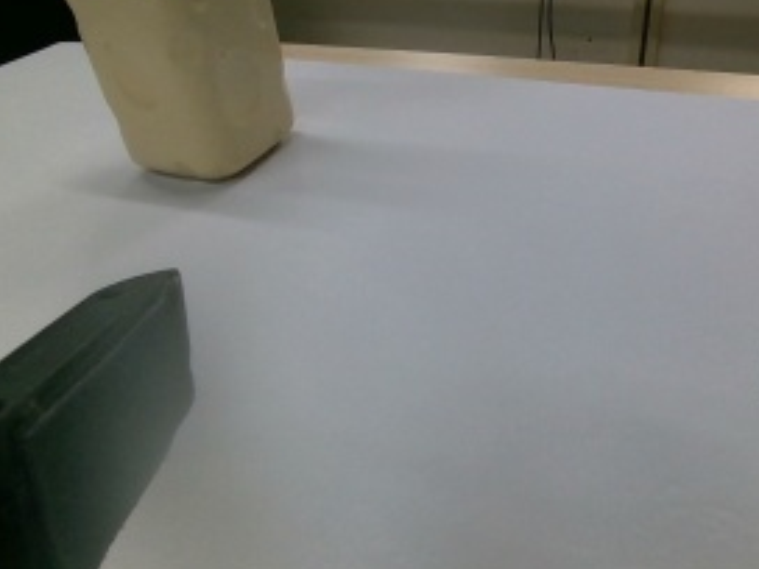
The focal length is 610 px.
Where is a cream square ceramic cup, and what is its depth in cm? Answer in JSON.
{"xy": [174, 32], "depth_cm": 28.8}
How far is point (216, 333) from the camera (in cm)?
23.8
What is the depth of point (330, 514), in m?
0.171
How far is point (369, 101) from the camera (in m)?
0.417
